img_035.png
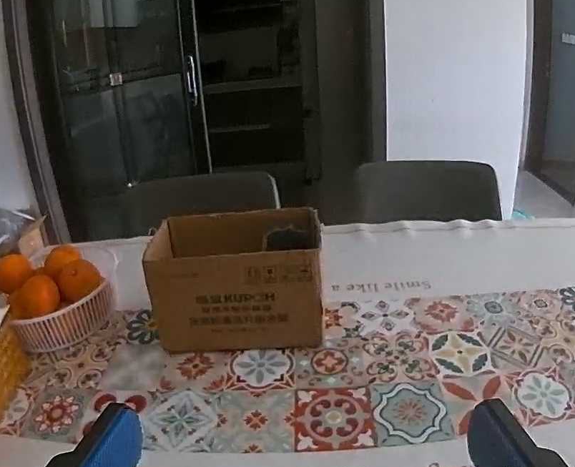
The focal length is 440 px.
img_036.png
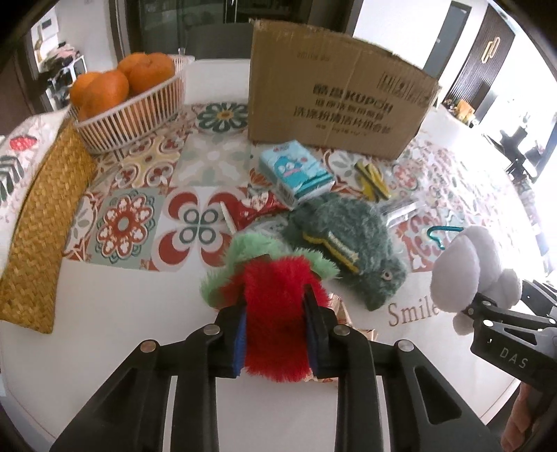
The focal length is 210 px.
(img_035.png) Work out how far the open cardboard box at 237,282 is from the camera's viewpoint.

About 55.2 centimeters.

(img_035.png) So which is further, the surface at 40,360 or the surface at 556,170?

The surface at 556,170.

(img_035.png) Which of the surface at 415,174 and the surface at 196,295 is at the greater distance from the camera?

The surface at 415,174.

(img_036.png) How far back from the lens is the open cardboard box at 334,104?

About 20.5 centimeters.

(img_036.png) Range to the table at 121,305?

About 15.7 centimeters.

